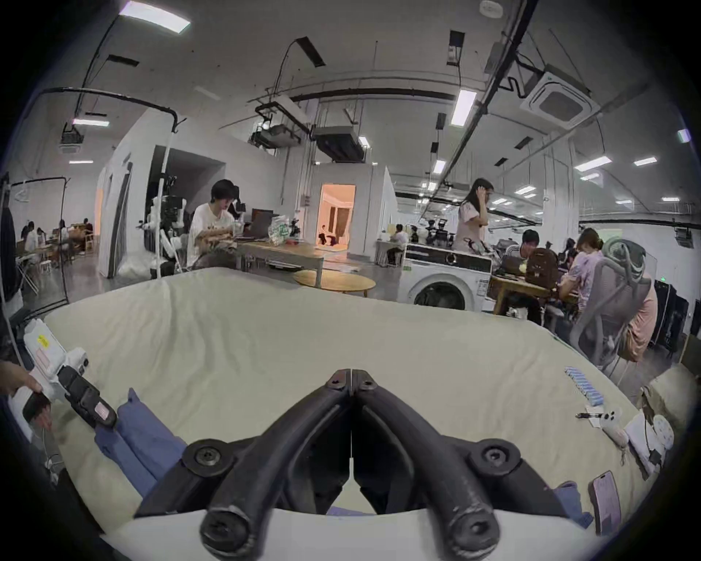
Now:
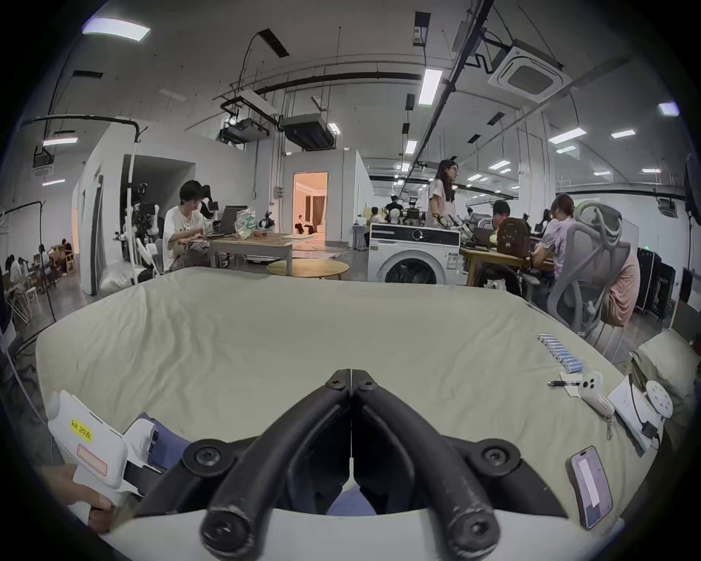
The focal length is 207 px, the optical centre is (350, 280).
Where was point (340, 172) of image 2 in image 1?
[367, 186]
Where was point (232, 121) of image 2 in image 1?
[265, 125]
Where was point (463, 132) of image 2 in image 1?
[491, 155]
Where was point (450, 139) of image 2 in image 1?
[477, 161]
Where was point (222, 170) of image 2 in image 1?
[252, 173]
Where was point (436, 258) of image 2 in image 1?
[467, 284]
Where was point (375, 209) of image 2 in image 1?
[399, 226]
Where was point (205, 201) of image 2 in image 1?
[233, 201]
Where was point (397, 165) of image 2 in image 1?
[423, 184]
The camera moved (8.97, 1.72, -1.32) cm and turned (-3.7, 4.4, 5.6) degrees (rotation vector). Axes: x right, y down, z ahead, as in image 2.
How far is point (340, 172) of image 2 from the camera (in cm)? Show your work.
Same point in image 1: (367, 186)
Lens distortion: too large to triangulate
Depth by eye ~ 560.5 cm
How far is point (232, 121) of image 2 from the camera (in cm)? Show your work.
Same point in image 1: (265, 125)
Lens distortion: too large to triangulate
Depth by eye ~ 368.9 cm
